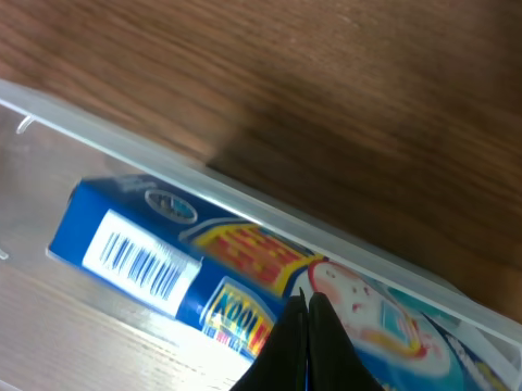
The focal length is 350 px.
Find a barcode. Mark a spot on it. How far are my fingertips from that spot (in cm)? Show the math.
Where the fingertips would meet: pixel (306, 323), depth ≈ 9.5 cm
Barcode: pixel (149, 269), depth ≈ 11.2 cm
Forward = object depth - fingertip depth = 11.2 - 9.5 = 1.7 cm
Right of the fingertips ≈ -5.0 cm
Down from the fingertips ≈ -1.1 cm
Distance = √(forward² + right² + down²) = √(1.7² + (-5.0)² + (-1.1)²) = 5.4 cm
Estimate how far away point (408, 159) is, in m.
0.206
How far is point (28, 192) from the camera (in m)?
0.218
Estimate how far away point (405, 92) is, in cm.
20.3
